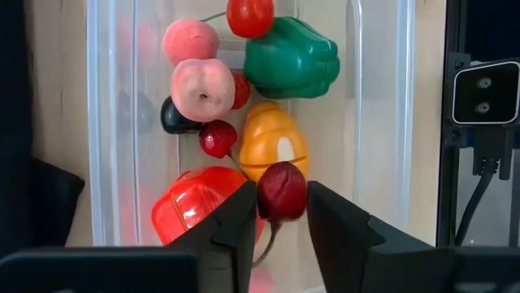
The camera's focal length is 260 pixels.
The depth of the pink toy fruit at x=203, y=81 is 12.4cm.
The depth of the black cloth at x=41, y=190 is 13.8cm.
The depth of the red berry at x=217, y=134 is 15.3cm.
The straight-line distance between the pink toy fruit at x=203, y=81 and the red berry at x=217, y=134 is 3.7cm.
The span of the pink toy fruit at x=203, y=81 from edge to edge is 3.0cm.
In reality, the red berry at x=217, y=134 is 2.0cm wide.
